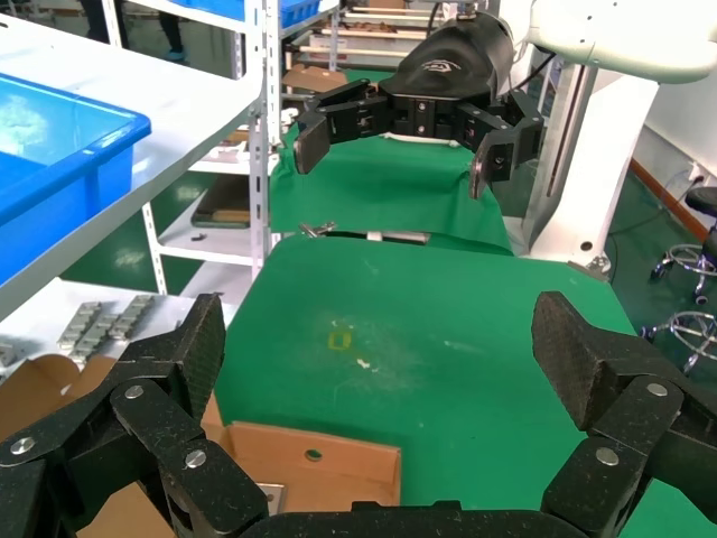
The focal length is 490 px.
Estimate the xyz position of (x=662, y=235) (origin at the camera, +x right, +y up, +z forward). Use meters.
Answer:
(1.759, 0.191, 2.860)

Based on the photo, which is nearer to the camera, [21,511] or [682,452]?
[21,511]

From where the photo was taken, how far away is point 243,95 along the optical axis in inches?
27.06

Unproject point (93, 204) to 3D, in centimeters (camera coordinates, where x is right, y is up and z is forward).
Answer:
(-20.9, 5.1, 37.7)

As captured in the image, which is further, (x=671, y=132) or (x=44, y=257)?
(x=671, y=132)

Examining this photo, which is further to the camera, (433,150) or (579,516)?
(433,150)

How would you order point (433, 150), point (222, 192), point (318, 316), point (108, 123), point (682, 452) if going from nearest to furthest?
point (682, 452) < point (108, 123) < point (318, 316) < point (433, 150) < point (222, 192)

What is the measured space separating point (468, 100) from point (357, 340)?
438 mm

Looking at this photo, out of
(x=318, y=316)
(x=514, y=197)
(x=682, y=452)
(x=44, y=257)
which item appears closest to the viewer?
(x=682, y=452)

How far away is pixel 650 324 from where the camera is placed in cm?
213.6

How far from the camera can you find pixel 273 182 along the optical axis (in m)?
1.40

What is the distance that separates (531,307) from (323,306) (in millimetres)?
332

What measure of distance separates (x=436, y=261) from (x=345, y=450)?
462 mm

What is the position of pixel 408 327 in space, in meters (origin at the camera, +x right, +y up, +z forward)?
(0.073, -0.087, 0.726)

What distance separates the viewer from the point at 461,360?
67.6 centimetres

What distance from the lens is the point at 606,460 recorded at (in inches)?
3.36

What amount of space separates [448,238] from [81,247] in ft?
3.71

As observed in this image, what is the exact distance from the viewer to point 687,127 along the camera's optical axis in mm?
3051

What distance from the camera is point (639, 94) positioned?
164.7 centimetres

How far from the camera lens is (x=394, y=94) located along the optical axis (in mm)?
329

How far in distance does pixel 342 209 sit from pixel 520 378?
33.91 inches

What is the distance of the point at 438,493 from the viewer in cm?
50.5

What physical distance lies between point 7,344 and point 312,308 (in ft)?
1.74
